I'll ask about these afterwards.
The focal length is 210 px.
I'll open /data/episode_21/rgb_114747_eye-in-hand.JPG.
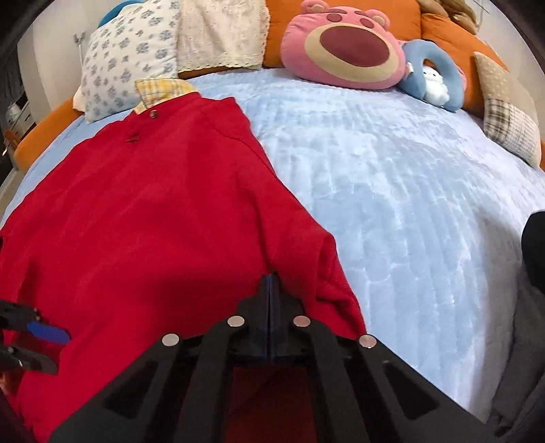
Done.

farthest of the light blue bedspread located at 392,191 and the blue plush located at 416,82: The blue plush
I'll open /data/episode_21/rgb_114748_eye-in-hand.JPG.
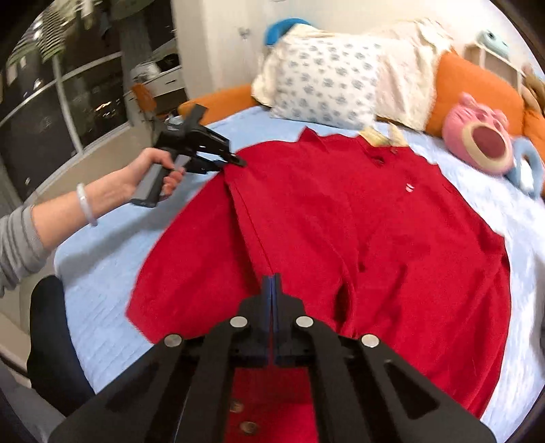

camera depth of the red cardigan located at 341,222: 30 centimeters
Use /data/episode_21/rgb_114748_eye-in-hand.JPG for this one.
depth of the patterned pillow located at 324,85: 58 centimeters
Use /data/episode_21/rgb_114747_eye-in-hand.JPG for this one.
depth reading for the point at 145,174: 19 centimeters
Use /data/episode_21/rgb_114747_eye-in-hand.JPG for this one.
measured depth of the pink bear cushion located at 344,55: 34 centimeters
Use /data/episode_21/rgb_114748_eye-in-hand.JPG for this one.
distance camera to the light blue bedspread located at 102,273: 28 centimeters
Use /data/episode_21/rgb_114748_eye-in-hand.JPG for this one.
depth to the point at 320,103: 62 centimeters
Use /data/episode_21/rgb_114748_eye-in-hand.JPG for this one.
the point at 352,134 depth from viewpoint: 59 centimeters
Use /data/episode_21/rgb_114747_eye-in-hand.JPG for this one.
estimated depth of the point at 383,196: 16 centimeters
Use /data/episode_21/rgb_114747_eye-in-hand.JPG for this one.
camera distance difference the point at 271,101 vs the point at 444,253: 21 centimeters
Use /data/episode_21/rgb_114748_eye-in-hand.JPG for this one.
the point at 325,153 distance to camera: 47 centimeters
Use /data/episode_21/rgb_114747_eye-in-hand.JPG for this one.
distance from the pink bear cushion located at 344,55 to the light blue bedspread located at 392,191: 41 centimeters
